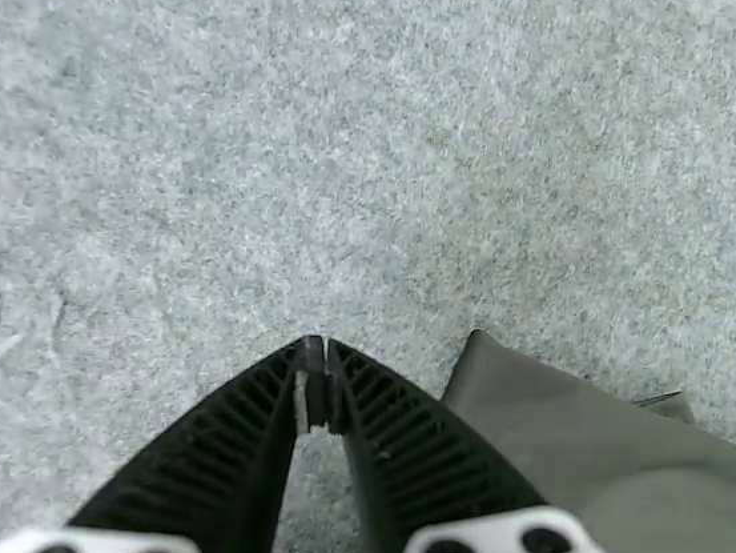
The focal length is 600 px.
How much farther away does the surface at (25,323) sit than the surface at (253,417)? Answer: 0.072m
Quick one: depth of the surface at (364,325)? Answer: 0.211m
Estimate, in the real 3D scene, the distance from the surface at (25,323) to the surface at (253,417). Answer: 0.110m
What depth does the camera see the surface at (47,205) at? Answer: 0.176m
